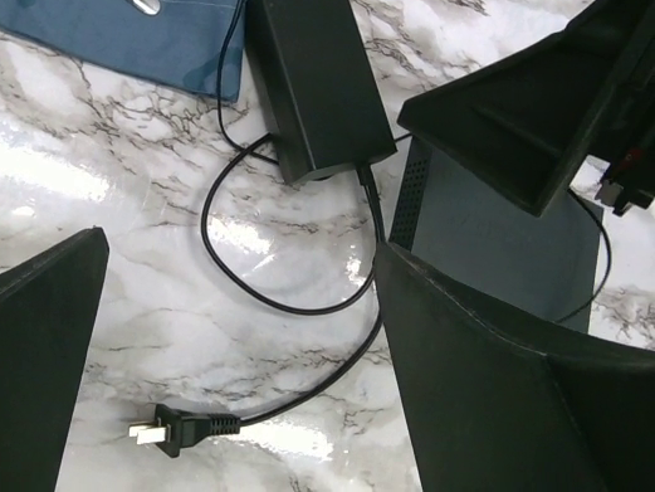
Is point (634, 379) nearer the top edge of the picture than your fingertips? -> No.
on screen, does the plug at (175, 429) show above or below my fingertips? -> Below.
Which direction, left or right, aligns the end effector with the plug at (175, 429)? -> Left.
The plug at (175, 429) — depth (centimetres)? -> Roughly 23.2 centimeters.
